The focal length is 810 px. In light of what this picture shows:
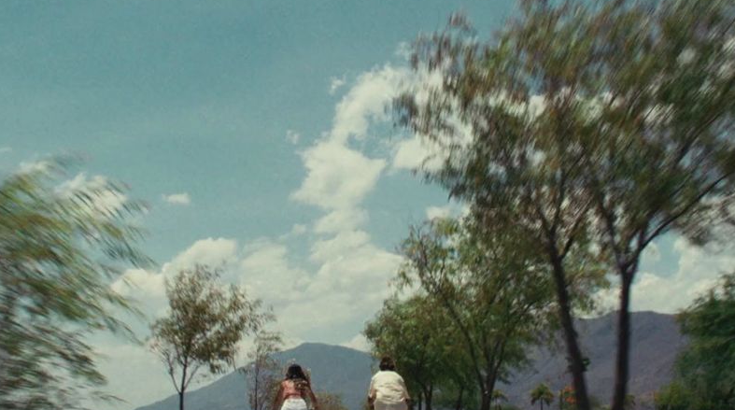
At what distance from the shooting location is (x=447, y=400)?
63437mm

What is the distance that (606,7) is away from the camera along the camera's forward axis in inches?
550

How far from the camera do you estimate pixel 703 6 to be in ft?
43.3

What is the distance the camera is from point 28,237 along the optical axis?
1064 cm

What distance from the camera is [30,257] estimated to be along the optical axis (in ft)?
34.9

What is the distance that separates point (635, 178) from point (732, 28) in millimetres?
2901

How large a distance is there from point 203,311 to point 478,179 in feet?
41.1

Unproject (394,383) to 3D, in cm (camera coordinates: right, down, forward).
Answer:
(52, 333, 1509)

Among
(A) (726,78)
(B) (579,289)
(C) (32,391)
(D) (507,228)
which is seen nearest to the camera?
(C) (32,391)

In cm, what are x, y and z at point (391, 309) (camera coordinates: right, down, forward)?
(143, 598, 4635)

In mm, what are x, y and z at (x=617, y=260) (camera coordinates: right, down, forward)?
(4716, 1038, 15179)

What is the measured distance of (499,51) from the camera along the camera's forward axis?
1504cm

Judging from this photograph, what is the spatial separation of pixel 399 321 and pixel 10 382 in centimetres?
3673

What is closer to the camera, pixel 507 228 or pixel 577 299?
pixel 507 228

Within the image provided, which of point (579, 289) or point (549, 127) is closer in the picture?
point (549, 127)

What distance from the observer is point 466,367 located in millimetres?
43074

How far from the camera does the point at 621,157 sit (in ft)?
46.4

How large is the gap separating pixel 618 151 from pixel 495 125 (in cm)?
243

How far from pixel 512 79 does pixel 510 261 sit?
226 inches

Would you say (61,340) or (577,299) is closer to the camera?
(61,340)

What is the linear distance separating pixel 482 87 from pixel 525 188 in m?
2.13

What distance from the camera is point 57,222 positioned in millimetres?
10885

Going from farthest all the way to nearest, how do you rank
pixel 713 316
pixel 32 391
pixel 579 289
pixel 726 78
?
1. pixel 713 316
2. pixel 579 289
3. pixel 726 78
4. pixel 32 391
